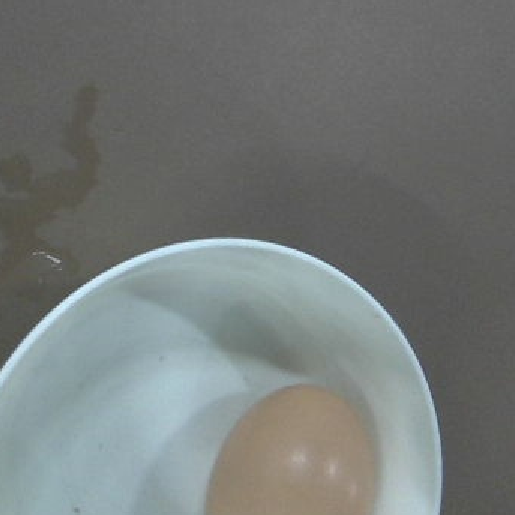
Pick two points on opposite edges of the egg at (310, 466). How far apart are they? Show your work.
Physical size ≈ 4.3 cm
Endpoints: (213, 466), (376, 466)
Apparent size = 376 − 213 = 163 px
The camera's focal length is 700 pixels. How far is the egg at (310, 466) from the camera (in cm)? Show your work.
Distance from the camera = focal length × physical size / apparent size = 700 × 4.3 / 163 = 18.5 cm
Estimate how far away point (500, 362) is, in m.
0.24
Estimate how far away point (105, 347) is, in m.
0.19
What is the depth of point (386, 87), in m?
0.23
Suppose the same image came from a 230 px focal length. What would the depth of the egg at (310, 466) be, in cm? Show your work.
Distance from the camera = focal length × physical size / apparent size = 230 × 4.3 / 163 = 6.1 cm
